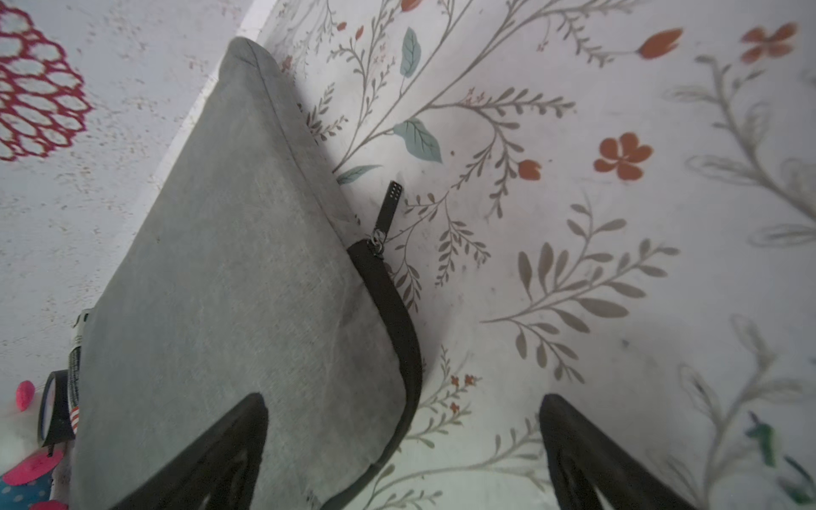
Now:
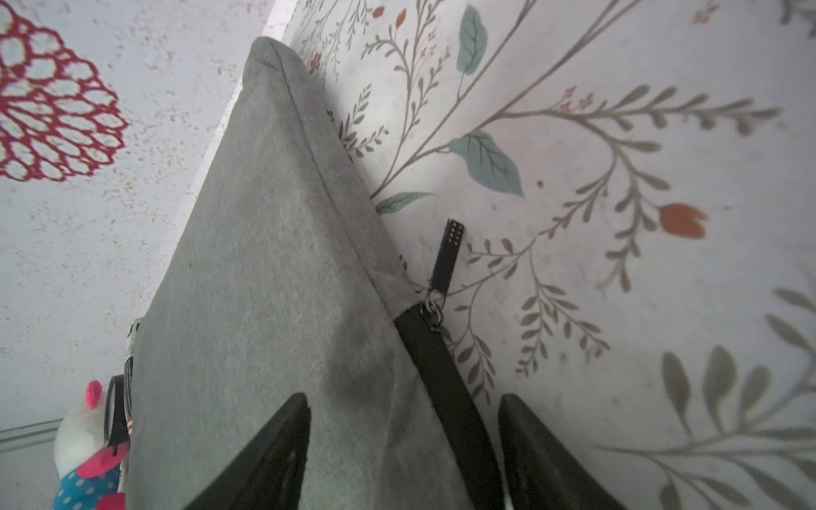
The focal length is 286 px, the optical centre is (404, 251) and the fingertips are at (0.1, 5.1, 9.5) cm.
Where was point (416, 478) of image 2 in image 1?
[359, 342]
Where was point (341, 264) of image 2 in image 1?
[306, 210]
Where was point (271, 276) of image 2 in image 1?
[245, 231]
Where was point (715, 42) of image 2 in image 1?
[547, 63]
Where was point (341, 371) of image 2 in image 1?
[305, 287]
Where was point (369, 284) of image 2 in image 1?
[328, 224]
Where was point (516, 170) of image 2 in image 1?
[437, 144]
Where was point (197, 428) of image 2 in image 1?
[163, 384]
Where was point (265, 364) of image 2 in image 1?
[238, 302]
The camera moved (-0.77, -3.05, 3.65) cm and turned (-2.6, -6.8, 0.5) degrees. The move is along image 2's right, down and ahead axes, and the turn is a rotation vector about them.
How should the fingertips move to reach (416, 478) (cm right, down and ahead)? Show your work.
In image 1: (359, 342)
Lens distortion: small
Corrected for the turn = (359, 342) rotated by (2.6, 6.8, -0.5) degrees = (394, 327)
Disparity in y = 327 − 478 = -151 px
Pixels from centre = 327 − 251 = 76 px
Depth = (focal length × move down − pixels from centre × move ahead) / disparity = (286 × (-3.05) − 76 × 3.65) / (-151) = (-872.3 − 277.4) / (-151) = -1149.7 / (-151) = 7.6 cm
Right of the camera ≈ 0.3 cm
Down from the camera ≈ 5.7 cm
From the fingertips = (right, down, depth) − fingertips = (0.3, 5.7, 7.6) − (0.1, 5.1, 9.5) = (0.2, 0.6, -1.9) cm
Between the fingers? yes
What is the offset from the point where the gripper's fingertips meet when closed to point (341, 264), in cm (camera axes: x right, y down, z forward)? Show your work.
In image 1: (306, 210)
Lens distortion: small
Corrected for the turn = (306, 210) rotated by (2.6, 6.8, -0.5) degrees = (342, 199)
Disparity in y = 199 − 264 = -65 px
Pixels from centre = 199 − 251 = -52 px
Depth = (focal length × move down − pixels from centre × move ahead) / disparity = (286 × (-3.05) − (-52) × 3.65) / (-65) = (-872.3 − (-189.8)) / (-65) = -682.5 / (-65) = 10.5 cm
Right of the camera = (x − centre x) × depth / focal length = (341 − 404) × 10.5 / 286 = -2.3 cm
Down from the camera = (y − centre y) × depth / focal length = (264 − 251) × 10.5 / 286 = 0.5 cm
From the fingertips = (right, down, depth) − fingertips = (-2.3, 0.5, 10.5) − (0.1, 5.1, 9.5) = (-2.4, -4.6, 1.0) cm
Between the fingers? no
